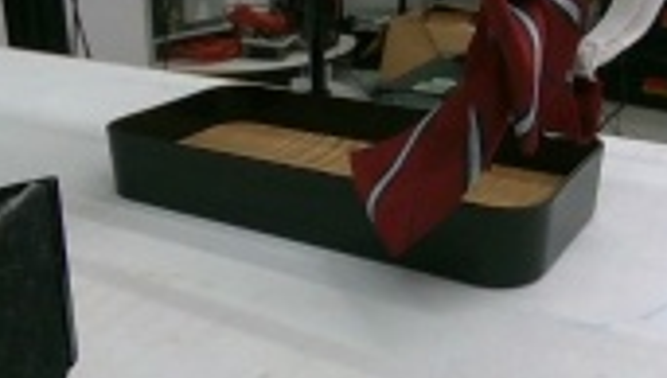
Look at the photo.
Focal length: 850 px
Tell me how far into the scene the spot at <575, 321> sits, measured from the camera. 26.9 centimetres.
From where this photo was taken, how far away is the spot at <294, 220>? 32.4 centimetres.
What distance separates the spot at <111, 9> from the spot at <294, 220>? 240.3 centimetres.
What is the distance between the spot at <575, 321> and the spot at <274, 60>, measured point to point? 274.7 centimetres.
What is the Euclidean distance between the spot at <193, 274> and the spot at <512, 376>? 12.1 centimetres.
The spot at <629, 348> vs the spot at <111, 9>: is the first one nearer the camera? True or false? True.
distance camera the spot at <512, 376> 24.0 centimetres.
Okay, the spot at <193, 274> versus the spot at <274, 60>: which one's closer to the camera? The spot at <193, 274>.
